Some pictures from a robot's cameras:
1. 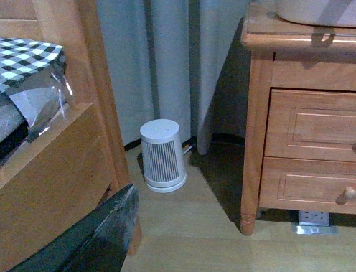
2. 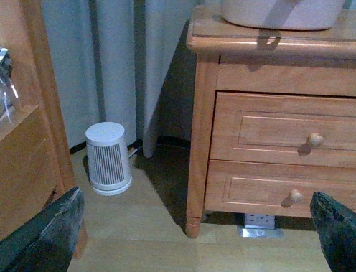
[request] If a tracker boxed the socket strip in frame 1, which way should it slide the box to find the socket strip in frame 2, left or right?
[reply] Left
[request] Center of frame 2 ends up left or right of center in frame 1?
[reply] Right
